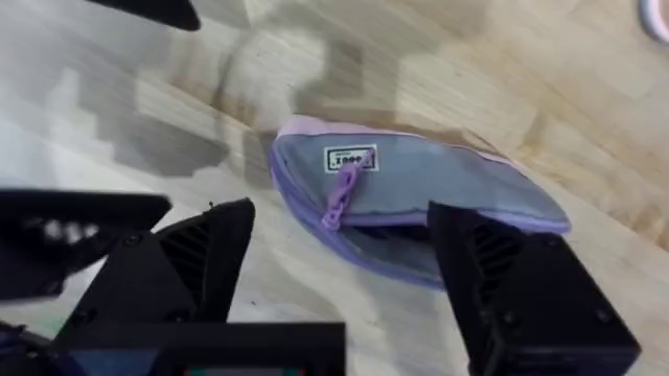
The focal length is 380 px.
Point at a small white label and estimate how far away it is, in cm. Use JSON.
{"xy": [340, 155], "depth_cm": 28.0}
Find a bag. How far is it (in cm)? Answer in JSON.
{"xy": [361, 175], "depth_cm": 27.0}
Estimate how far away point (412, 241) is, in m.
0.269
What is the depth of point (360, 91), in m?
0.317
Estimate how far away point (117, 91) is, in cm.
31.0
